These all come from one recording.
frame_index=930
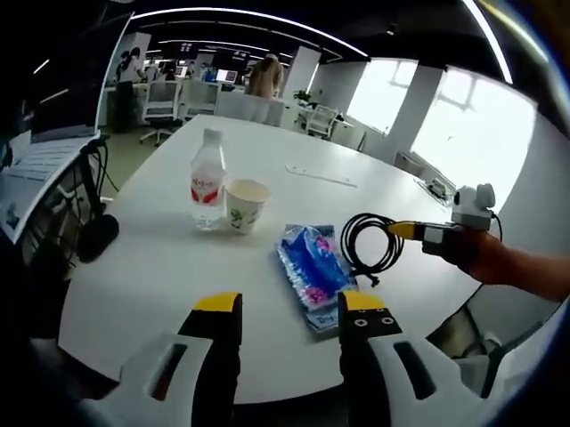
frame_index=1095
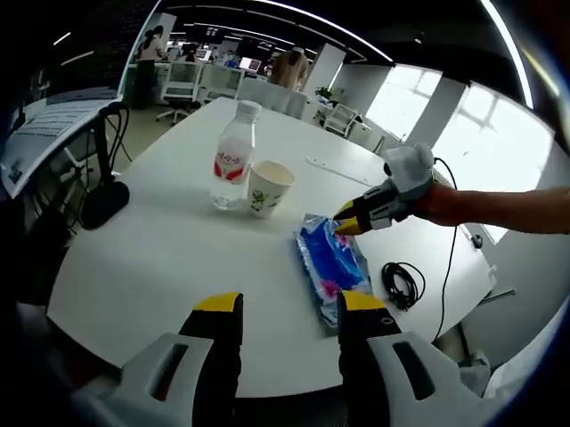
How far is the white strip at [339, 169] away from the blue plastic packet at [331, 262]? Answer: Approx. 463 mm.
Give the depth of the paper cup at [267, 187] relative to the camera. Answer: Approx. 277 mm.
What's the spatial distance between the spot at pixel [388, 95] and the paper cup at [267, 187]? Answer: Approx. 4779 mm.
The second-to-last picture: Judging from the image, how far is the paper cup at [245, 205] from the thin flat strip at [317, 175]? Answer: Approx. 415 mm.
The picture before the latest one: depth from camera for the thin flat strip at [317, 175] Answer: Approx. 646 mm.
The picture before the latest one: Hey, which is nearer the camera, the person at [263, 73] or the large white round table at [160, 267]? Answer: The large white round table.
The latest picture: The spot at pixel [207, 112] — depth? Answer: Approx. 631 mm.
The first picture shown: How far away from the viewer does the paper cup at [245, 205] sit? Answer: Approx. 282 mm.
